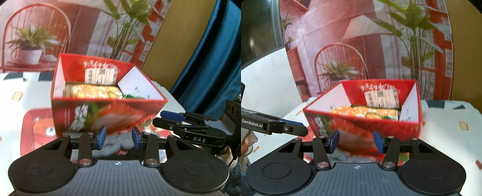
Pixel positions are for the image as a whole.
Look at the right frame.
Please tell me the depth of the orange flowered cloth @ [366, 112] as seen from the camera. I need it in mm. Answer: 372 millimeters
Check if the surface at [413, 95] is closer to camera than the surface at [320, 84]. (yes/no) Answer: yes
Give an estimate of the distance between the surface at [365, 10] and the orange flowered cloth @ [366, 112]. I need it in mm. Answer: 547 millimeters
how far between the surface at [294, 84] and the surface at [313, 117]
I need it in mm. Answer: 1074 millimeters
If I drew a straight line from the surface at [408, 23] to the surface at [320, 84], how long would it be, in mm? Answer: 759 millimeters
